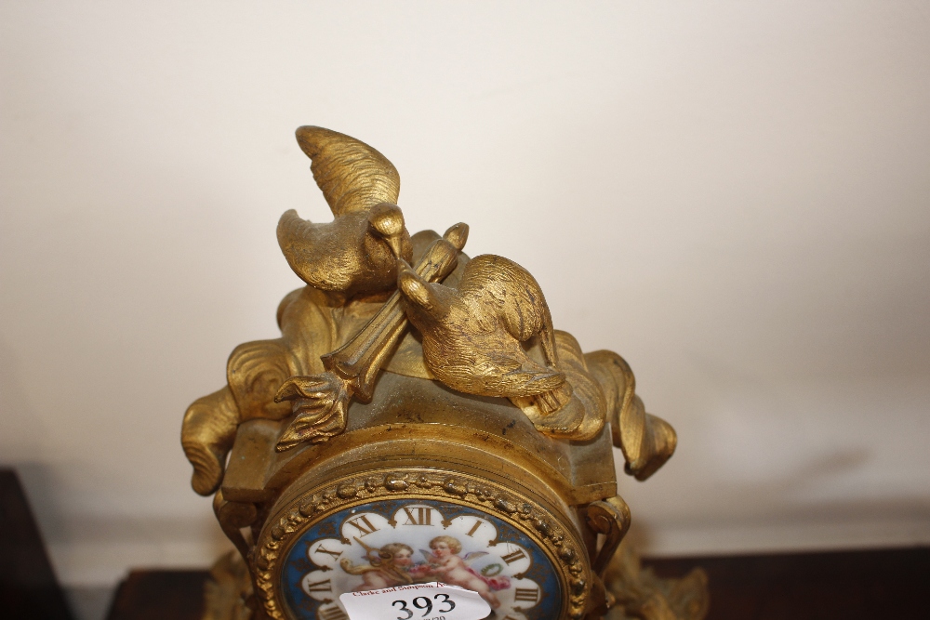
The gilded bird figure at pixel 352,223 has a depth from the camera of 42.5 cm.
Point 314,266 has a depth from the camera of 42.4 cm.
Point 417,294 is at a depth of 39.6 cm.
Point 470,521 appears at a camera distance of 42.1 cm.
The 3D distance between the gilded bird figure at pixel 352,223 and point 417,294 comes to 4.1 cm.
